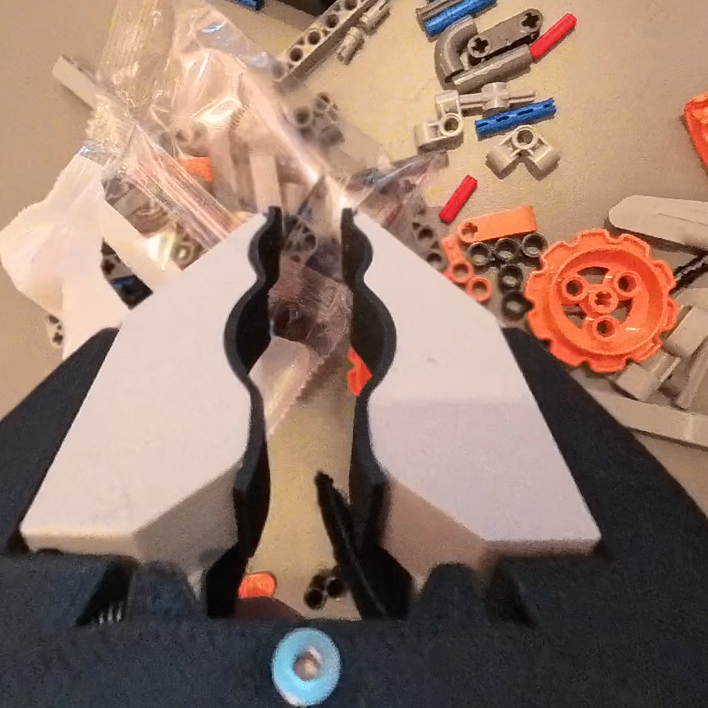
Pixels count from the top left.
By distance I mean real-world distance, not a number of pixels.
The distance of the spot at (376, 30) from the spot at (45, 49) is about 5.2 in.
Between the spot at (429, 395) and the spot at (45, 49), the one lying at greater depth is the spot at (45, 49).
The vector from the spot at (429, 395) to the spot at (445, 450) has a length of 0.4 in.
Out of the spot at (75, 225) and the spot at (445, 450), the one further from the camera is the spot at (75, 225).
